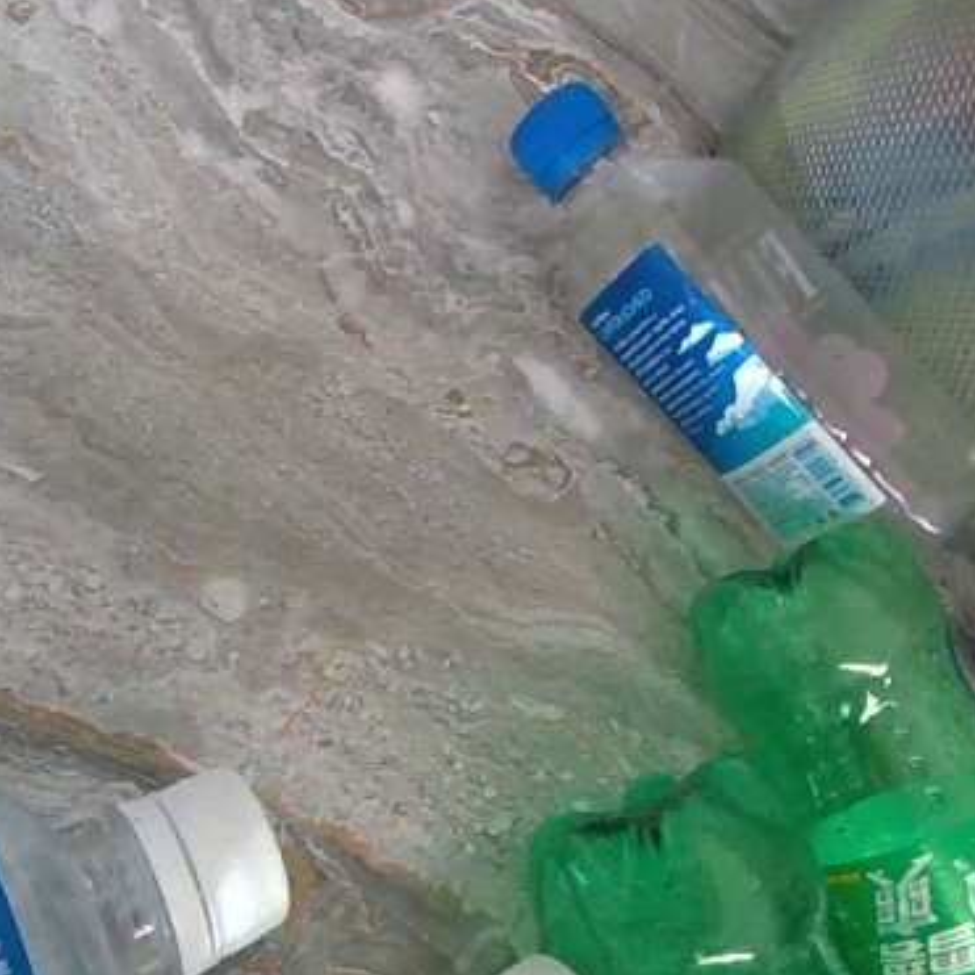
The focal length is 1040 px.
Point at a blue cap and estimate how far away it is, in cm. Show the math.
Location: (568, 127)
Opposite edges: (525, 171), (604, 97)
Size in the image = sqrt((604 - 525)^2 + (171 - 97)^2) = 108 px
True size ≈ 3.0 cm
Depth = focal length * true size / size in the image = 1040 * 3.0 / 108 = 28.9 cm
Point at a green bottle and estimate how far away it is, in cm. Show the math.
Location: (679, 902)
Opposite edges: (567, 965), (818, 880)
Size in the image = sqrt((818 - 567)^2 + (965 - 880)^2) = 265 px
True size ≈ 5.3 cm
Depth = focal length * true size / size in the image = 1040 * 5.3 / 265 = 20.8 cm
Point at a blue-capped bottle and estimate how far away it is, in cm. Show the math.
Location: (697, 285)
Opposite edges: (536, 104), (920, 533)
Size in the image = sqrt((920 - 536)^2 + (533 - 104)^2) = 576 px
True size ≈ 15.6 cm
Depth = focal length * true size / size in the image = 1040 * 15.6 / 576 = 28.2 cm
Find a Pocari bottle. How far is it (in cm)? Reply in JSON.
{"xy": [124, 897], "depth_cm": 16.3}
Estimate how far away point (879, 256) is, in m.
0.287
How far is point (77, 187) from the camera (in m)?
0.265
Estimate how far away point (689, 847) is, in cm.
20.1
